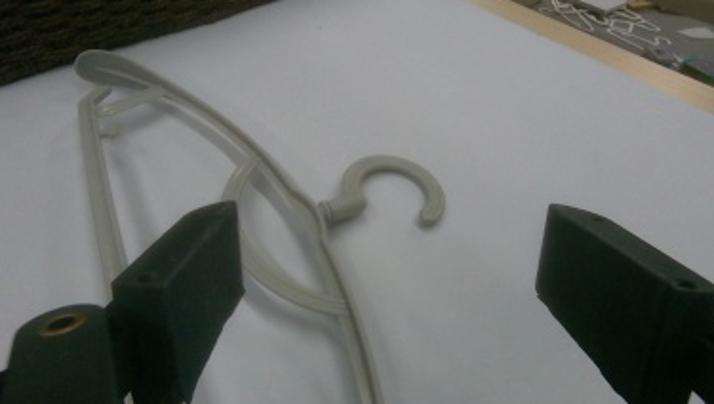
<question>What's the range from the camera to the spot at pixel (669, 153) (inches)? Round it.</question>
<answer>12 inches</answer>
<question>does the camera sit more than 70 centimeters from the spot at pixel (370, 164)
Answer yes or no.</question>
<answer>no</answer>
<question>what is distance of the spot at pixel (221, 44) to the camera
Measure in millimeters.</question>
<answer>369 millimeters</answer>
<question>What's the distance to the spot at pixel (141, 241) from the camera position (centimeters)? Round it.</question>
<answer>23 centimeters</answer>
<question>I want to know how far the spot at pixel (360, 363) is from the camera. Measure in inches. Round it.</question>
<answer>8 inches</answer>
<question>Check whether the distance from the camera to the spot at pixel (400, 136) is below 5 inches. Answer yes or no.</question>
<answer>no</answer>
